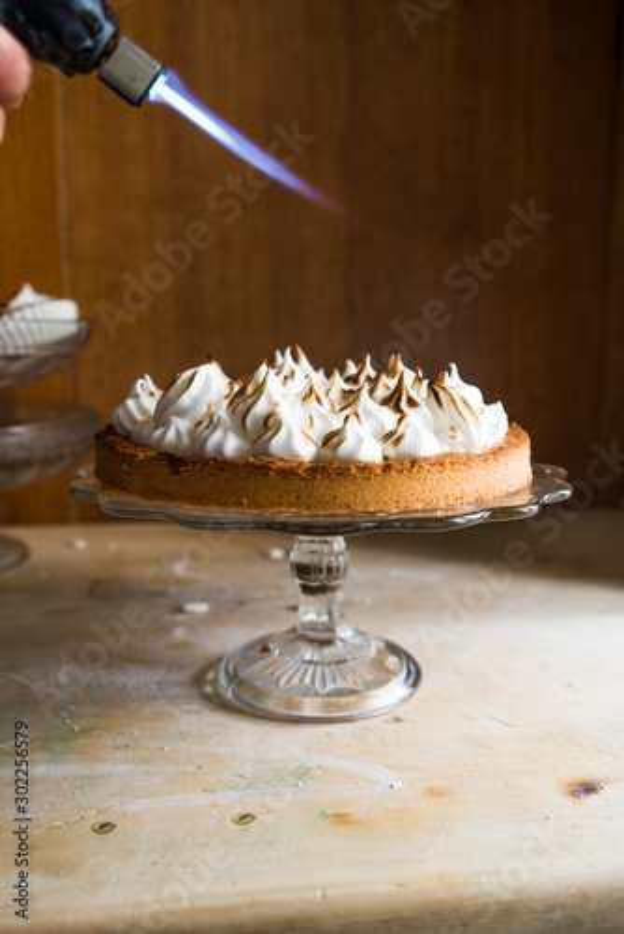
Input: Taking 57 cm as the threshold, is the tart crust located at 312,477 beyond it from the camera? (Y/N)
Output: Y
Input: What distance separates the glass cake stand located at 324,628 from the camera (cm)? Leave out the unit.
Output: 87.8
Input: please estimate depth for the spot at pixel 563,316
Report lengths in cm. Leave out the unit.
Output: 123.2
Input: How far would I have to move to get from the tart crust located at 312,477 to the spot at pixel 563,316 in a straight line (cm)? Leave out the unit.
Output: 53.8
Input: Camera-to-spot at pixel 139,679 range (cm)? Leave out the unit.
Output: 86.1
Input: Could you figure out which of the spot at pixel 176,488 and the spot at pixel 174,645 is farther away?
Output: spot at pixel 174,645
